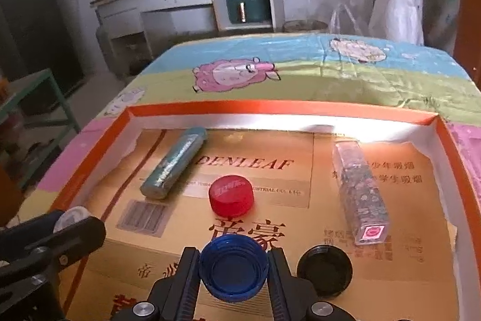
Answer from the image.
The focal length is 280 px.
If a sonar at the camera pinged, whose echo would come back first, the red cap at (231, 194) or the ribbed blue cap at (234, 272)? the ribbed blue cap
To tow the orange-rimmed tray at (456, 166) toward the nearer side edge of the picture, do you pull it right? yes
